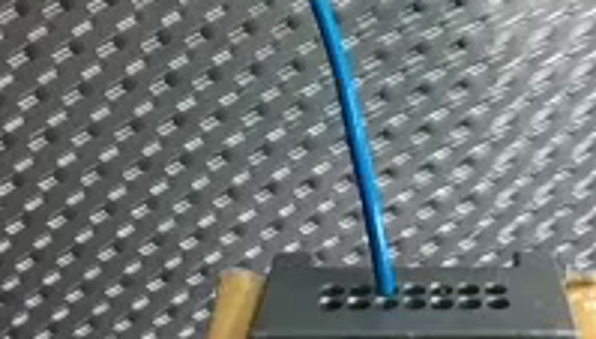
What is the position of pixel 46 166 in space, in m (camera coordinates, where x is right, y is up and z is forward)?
(-0.114, 0.001, 0.431)

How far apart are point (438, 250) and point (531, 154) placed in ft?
0.217

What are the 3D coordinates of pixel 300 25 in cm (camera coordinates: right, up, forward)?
(0.2, 6.5, 40.9)

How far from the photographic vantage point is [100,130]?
0.426 metres

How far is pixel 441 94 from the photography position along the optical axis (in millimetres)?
418

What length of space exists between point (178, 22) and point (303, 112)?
6.9 cm

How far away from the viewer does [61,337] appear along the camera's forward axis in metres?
0.466

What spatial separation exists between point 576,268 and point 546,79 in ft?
0.331

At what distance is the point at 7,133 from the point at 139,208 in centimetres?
6.6

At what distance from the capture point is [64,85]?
41.9 centimetres

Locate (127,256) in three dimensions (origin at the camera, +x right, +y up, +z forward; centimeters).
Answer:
(-8.1, -4.2, 44.5)

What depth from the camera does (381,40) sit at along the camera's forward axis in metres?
0.410

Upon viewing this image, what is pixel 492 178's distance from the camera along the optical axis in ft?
1.415

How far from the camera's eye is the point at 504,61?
0.412 m

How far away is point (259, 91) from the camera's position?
0.419m

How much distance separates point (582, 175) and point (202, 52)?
190mm

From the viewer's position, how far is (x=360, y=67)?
1.360ft

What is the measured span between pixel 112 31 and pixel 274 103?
7.7cm
